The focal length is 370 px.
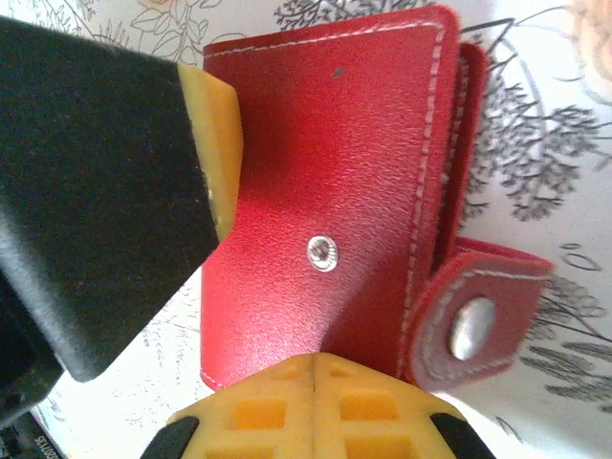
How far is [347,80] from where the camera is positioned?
0.08 m

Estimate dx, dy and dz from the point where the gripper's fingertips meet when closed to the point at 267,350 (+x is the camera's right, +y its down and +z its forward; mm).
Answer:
(-13, -2, 10)

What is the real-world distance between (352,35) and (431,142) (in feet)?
0.09

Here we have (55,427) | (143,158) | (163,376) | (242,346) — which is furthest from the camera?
(55,427)

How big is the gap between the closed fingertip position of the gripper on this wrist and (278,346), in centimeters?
1.2

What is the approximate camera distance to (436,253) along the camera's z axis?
0.270ft

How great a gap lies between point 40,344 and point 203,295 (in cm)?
5.7

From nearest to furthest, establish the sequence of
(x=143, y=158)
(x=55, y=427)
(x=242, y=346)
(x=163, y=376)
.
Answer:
(x=143, y=158)
(x=242, y=346)
(x=163, y=376)
(x=55, y=427)

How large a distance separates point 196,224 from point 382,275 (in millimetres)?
40

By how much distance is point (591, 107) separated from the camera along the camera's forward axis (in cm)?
6.8

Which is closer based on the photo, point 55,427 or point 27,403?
point 27,403

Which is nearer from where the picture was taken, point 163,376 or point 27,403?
point 27,403

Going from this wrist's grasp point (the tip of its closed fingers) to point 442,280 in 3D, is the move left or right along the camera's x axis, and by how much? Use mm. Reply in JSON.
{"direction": "right", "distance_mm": 19}

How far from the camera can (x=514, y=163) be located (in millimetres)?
77

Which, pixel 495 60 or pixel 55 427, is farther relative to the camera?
pixel 55 427

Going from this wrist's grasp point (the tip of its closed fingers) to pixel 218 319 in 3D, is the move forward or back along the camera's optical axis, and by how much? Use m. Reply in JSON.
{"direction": "forward", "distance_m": 0.022}

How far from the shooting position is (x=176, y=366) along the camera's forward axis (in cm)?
16.7

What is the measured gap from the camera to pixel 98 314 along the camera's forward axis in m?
0.06

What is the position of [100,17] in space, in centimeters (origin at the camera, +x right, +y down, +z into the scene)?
(-8.7, -8.9, 15.5)

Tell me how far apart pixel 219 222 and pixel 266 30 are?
64 millimetres

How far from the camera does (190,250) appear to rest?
7.4cm

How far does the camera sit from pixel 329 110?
83 millimetres

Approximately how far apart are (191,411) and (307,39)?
0.08 meters

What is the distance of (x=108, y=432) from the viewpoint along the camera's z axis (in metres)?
0.23

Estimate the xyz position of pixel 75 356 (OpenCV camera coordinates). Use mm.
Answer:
(-40, 22, 63)

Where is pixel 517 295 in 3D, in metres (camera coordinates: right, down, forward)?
(0.039, 0.012, 0.069)

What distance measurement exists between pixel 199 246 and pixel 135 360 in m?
0.14
